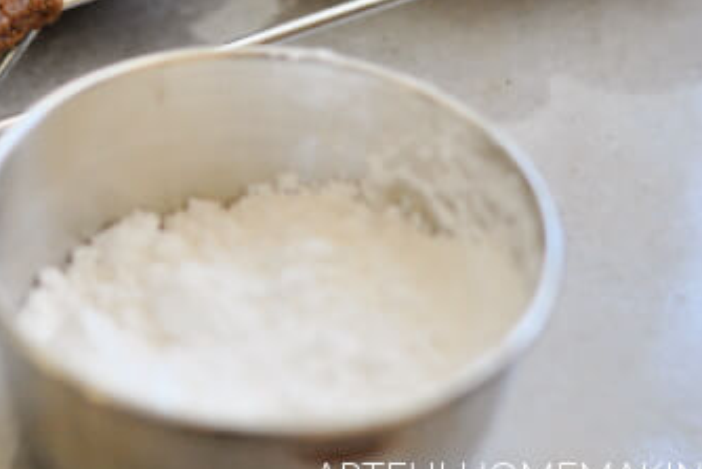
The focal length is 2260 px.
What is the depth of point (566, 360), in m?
0.299
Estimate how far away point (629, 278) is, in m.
0.310
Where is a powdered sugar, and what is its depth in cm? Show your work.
Pixel: (276, 303)
Endpoints: (19, 320), (528, 291)
Size in pixels = sqrt((528 - 19)^2 + (320 - 291)^2) = 510 px
True size ≈ 6.2 cm
Distance from the camera = focal length * true size / size in pixels = 2260 * 6.2 / 510 = 27.5 cm
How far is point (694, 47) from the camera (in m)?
0.348
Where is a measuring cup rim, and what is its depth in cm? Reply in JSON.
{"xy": [270, 430], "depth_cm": 24.4}
